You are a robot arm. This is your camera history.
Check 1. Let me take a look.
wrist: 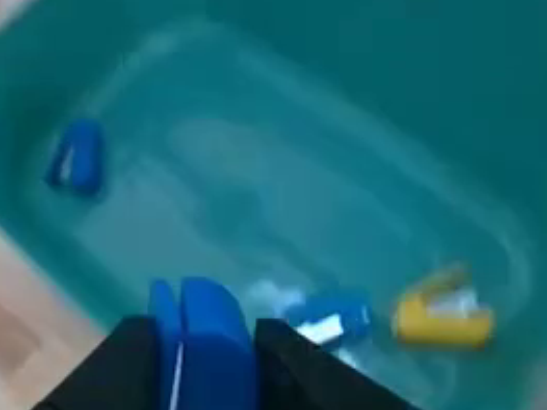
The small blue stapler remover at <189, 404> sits 9.5 centimetres from the camera.
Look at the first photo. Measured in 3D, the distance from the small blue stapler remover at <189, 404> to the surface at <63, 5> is 27.6 centimetres.
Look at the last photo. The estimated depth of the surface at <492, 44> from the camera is 27.5 centimetres.
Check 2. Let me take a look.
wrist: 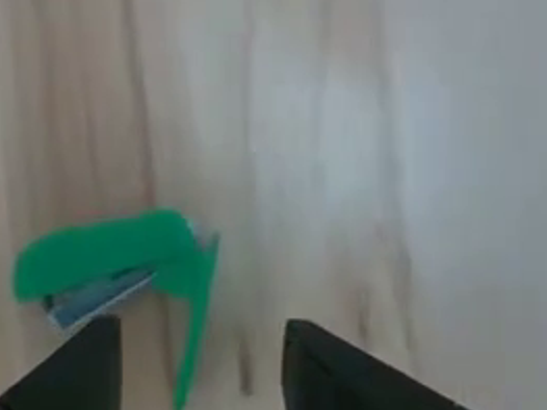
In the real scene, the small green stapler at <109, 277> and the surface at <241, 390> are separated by 4.1 centimetres, point to point.
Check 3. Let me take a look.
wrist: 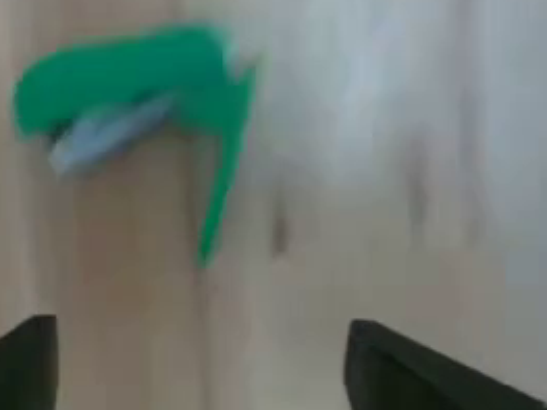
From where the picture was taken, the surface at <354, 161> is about 13.4 centimetres away.
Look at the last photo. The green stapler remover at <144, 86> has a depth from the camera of 11.3 centimetres.
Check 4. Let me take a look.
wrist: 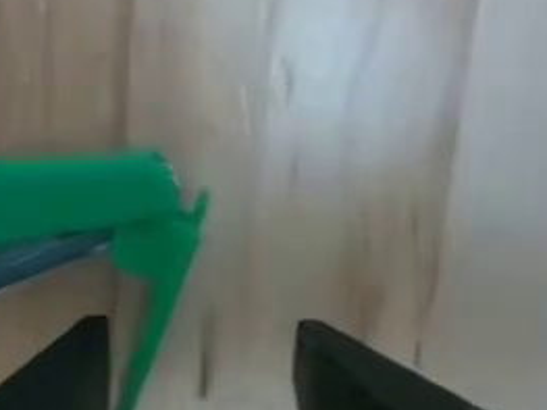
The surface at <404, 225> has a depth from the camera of 11.7 centimetres.
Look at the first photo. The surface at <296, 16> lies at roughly 33.6 centimetres from the camera.
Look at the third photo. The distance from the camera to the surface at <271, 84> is 13.1 centimetres.
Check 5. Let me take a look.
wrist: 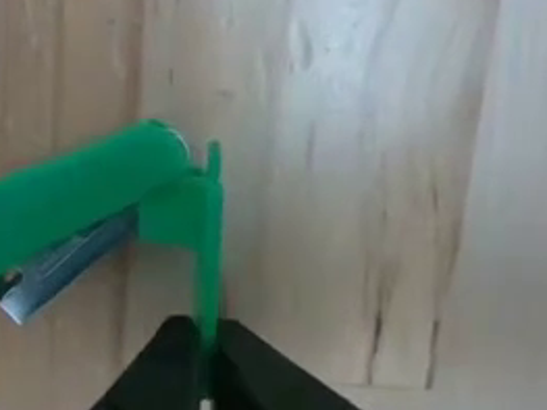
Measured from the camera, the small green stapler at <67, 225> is 9.6 centimetres away.
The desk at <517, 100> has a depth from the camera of 11.4 centimetres.
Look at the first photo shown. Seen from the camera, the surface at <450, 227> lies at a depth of 33.1 centimetres.
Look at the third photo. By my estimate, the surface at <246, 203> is 13.3 centimetres from the camera.
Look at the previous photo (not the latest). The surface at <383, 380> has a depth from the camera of 8.4 centimetres.
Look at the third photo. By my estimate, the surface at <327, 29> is 13.2 centimetres from the camera.
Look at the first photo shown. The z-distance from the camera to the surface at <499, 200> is 32.7 centimetres.
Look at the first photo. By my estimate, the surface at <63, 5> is 32.3 centimetres from the camera.
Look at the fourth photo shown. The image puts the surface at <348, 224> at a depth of 11.6 centimetres.
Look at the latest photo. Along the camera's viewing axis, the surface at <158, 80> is 10.5 centimetres out.
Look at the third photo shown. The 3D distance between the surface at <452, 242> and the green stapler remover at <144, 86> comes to 6.6 centimetres.
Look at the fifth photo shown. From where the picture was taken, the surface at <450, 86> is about 11.2 centimetres away.
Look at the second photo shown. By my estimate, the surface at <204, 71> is 15.1 centimetres from the camera.
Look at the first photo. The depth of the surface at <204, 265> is 33.1 centimetres.
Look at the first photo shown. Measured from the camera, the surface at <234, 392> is 9.7 centimetres away.
